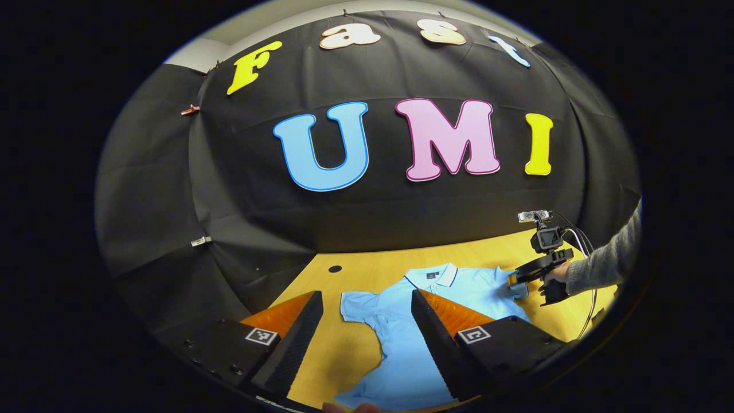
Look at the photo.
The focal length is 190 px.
At what distance from the camera does the black cloth wall at column 367, row 217 appear?
Depth: 685 millimetres.
Please verify whether the lens is less than 240 millimetres from the surface at column 400, row 323.
No
How far is the surface at column 429, row 125 from me, looking through this camera?
It's 518 millimetres away.
Going by depth from the camera, is the surface at column 391, row 285 the nearer one relative to the surface at column 274, row 290?
Yes
how far the black cloth wall at column 367, row 217 from the surface at column 400, row 323
Estimated: 436 millimetres.
Do you think the surface at column 395, row 289 or the surface at column 414, row 195 is closer to the camera?
Going with the surface at column 395, row 289.
